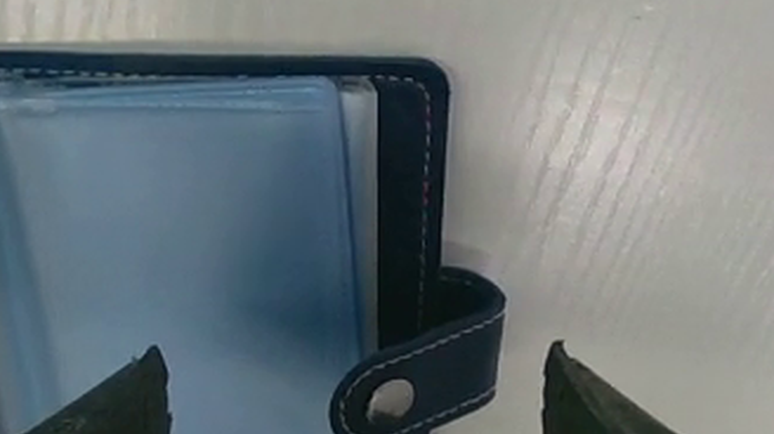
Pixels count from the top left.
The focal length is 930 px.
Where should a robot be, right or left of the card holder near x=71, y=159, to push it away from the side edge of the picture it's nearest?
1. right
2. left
2.
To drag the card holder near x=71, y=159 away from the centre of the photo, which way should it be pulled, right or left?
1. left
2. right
1.
